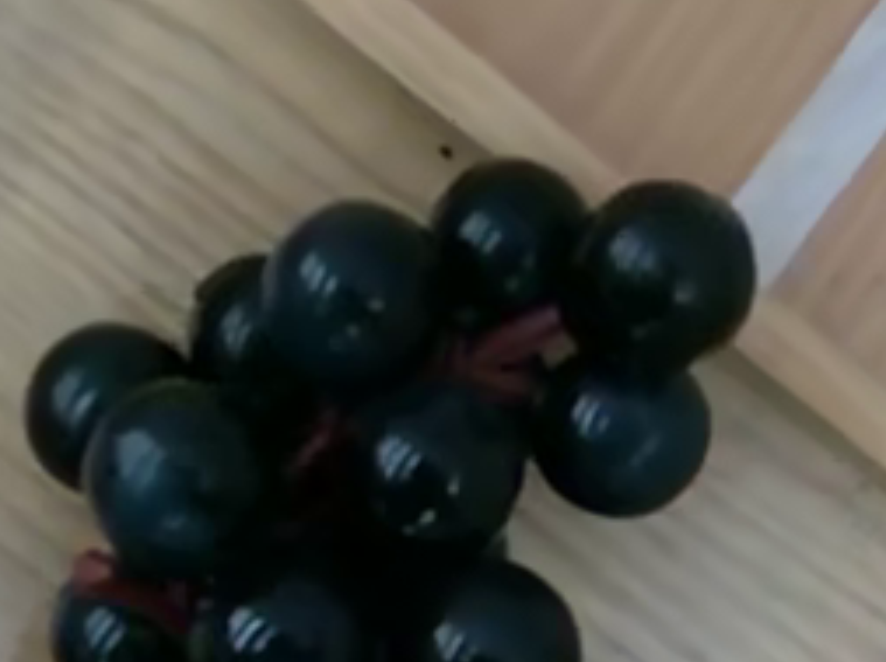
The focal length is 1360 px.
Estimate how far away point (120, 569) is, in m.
0.150
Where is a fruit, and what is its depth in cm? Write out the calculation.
Location: (96, 366)
Endpoints: (33, 448), (143, 331)
Size in pixels = √((143 − 33)² + (448 − 331)²) = 161 px
True size ≈ 1.9 cm
Depth = focal length × true size ÷ size in pixels = 1360 × 1.9 ÷ 161 = 16.0 cm
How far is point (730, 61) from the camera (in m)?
0.189
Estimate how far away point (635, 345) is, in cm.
14.6
